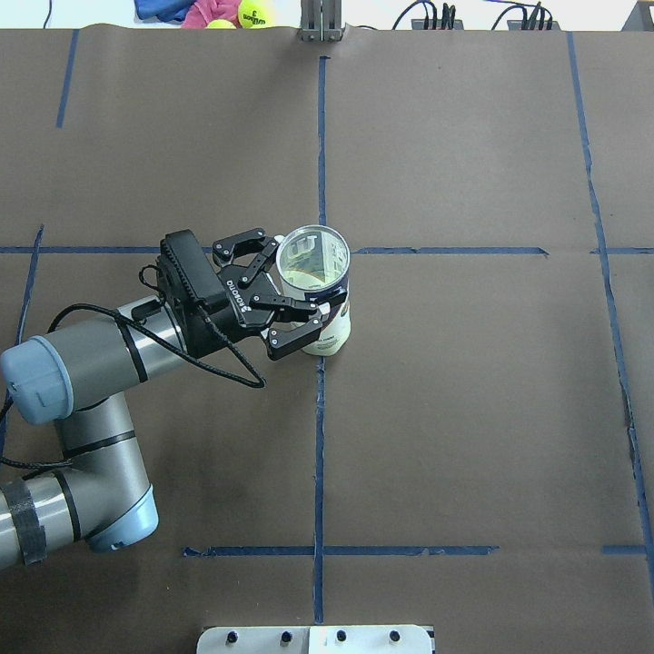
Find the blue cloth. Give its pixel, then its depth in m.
(166, 11), 1.173 m
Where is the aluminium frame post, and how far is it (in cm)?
(320, 19), 98.8 cm
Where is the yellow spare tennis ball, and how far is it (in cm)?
(252, 14), 112.3 cm
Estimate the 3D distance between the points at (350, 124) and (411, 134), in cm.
9.5
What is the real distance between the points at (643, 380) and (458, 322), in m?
0.25
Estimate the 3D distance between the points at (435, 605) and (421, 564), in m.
0.05
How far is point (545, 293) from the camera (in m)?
0.88
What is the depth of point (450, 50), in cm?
102.8
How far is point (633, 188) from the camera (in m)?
0.94
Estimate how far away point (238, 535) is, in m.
0.76
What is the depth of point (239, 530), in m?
0.76
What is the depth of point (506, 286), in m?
0.88
